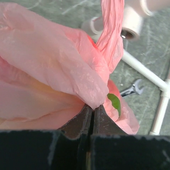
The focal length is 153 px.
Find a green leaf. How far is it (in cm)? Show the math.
Position in the image: (114, 101)
Edge pixels: (110, 93), (121, 111)
Apparent span = sqrt((121 - 110)^2 + (111 - 93)^2) = 21 px
Real span: about 2.5 cm
Distance = focal length * real span / apparent span = 153 * 2.5 / 21 = 18.2 cm
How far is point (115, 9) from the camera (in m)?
0.15
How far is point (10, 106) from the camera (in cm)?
16.4
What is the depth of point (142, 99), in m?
0.49
